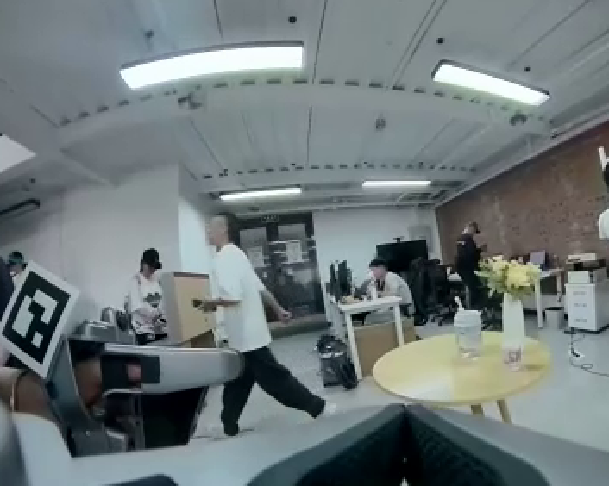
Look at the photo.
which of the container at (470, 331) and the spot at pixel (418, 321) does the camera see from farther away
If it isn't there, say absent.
spot at pixel (418, 321)
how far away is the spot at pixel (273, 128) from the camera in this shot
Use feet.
10.6
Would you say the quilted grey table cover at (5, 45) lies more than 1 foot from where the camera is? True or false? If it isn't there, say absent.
absent
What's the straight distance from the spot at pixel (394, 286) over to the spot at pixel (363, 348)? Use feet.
2.8
